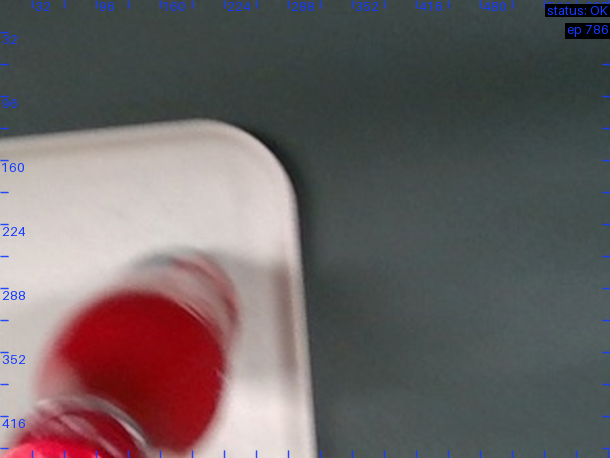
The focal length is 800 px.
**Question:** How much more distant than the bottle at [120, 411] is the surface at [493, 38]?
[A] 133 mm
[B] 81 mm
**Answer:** A

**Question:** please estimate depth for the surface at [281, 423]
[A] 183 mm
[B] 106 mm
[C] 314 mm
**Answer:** C

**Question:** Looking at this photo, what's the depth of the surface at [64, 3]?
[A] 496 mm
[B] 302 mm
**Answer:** B

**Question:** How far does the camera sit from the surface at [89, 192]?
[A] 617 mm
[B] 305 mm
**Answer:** B

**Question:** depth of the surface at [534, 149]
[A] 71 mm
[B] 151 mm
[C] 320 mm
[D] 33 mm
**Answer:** C

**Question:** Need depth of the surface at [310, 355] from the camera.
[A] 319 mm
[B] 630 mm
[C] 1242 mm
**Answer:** A

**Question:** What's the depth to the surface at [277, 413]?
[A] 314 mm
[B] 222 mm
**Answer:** A

